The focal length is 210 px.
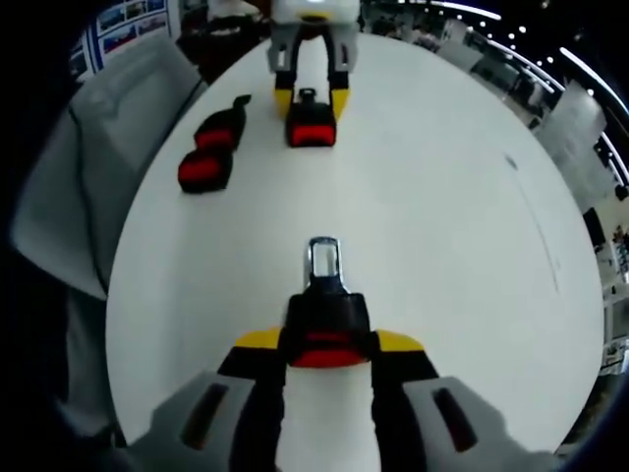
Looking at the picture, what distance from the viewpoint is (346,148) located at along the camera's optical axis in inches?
8.32

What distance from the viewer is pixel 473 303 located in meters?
0.14

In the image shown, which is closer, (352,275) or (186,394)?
(186,394)

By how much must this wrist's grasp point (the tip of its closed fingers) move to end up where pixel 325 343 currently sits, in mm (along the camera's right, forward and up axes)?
(-1, -17, 3)

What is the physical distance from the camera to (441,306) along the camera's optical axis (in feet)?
0.47

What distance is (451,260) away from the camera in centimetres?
16.1

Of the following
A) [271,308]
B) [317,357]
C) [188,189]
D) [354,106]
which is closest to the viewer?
[317,357]

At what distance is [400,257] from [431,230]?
0.05 meters

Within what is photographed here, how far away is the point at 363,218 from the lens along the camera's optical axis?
17.3cm

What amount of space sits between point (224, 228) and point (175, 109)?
287mm

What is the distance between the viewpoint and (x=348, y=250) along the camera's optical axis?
15.9 centimetres

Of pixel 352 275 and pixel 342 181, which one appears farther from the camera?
pixel 342 181

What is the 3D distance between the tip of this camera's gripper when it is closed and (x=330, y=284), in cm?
3.5

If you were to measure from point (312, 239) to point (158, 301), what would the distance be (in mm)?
141

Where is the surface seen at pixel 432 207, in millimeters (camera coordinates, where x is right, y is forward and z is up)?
(111, 184, 33)

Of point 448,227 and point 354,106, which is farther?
point 354,106

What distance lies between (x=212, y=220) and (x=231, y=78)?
0.39 metres

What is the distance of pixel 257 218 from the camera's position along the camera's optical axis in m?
0.17

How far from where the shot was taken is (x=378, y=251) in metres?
0.16

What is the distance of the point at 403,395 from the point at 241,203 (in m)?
0.18

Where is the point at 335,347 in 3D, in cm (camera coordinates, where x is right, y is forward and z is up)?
(0.8, 10.9, -6.2)

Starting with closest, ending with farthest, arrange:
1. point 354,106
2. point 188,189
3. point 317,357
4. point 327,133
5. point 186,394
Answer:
point 186,394 < point 317,357 < point 188,189 < point 327,133 < point 354,106

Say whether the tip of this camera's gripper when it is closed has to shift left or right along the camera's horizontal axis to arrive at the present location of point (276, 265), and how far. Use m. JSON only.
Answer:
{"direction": "left", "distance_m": 0.037}

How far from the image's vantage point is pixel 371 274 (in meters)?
0.15

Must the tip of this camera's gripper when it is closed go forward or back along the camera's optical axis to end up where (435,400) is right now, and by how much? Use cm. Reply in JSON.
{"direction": "back", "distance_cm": 8.1}

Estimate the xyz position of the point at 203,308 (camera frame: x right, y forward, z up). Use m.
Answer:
(-0.087, 0.132, -0.050)

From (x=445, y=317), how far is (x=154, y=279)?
24.7cm
